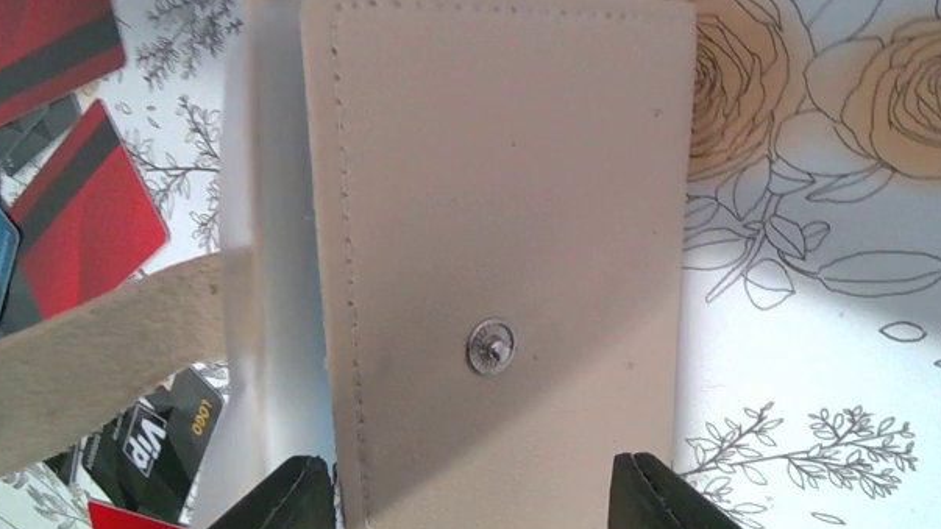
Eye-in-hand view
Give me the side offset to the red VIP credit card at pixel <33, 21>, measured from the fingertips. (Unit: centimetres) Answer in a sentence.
The lateral move that lines the hand up with the red VIP credit card at pixel <33, 21> is 15.2 centimetres left.

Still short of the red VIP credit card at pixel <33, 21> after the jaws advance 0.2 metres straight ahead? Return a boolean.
false

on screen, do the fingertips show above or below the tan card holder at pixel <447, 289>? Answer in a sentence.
In the picture, the fingertips are below the tan card holder at pixel <447, 289>.

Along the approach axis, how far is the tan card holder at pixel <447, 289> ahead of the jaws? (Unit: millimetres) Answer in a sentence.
Looking down the gripper's axis, the fingertips are behind the tan card holder at pixel <447, 289> by 13 millimetres.

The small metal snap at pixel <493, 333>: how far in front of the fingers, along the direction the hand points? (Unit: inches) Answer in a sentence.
Measured along the approach axis, the fingertips are short of the small metal snap at pixel <493, 333> by 0.6 inches.

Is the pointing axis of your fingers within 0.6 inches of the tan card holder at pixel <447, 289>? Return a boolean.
false

